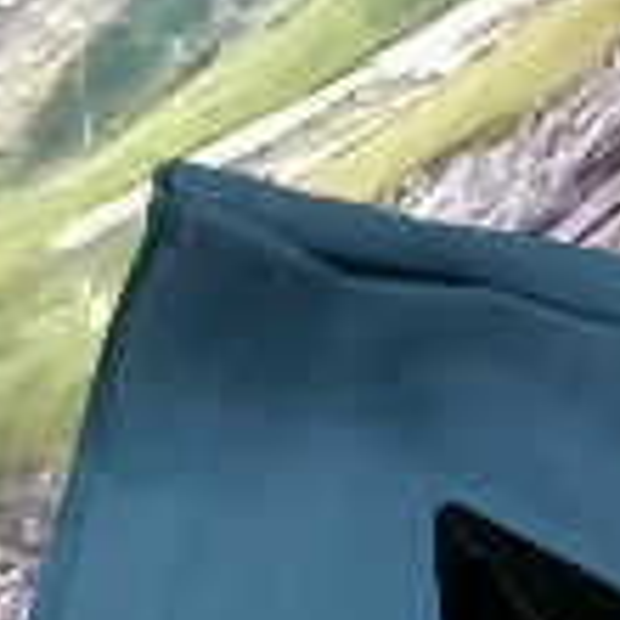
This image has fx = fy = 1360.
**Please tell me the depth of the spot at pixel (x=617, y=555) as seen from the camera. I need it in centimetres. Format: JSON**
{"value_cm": 29.7}

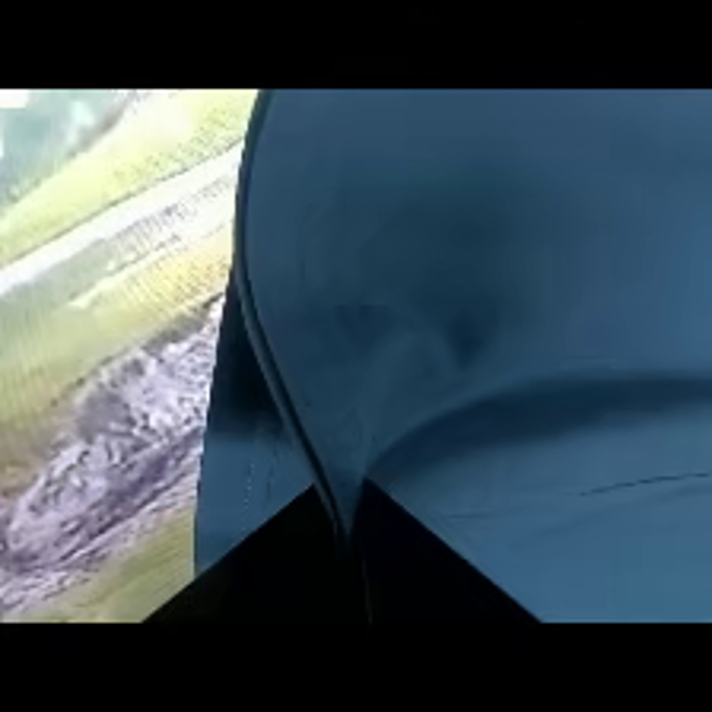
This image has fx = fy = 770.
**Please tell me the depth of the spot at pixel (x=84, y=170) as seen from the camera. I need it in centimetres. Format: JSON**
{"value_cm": 16.3}

